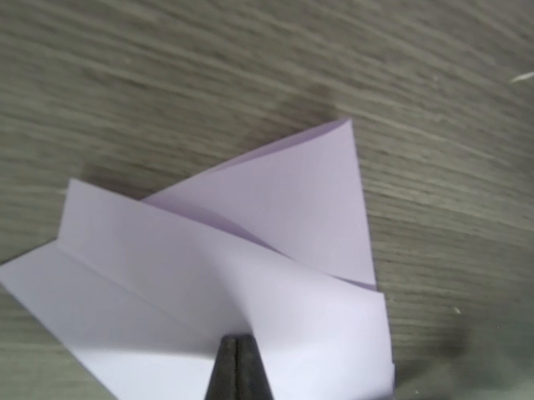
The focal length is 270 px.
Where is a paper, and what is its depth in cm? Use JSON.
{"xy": [237, 252], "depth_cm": 7.9}
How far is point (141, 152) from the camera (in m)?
0.06
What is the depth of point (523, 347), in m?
0.13
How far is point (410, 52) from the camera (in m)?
0.07
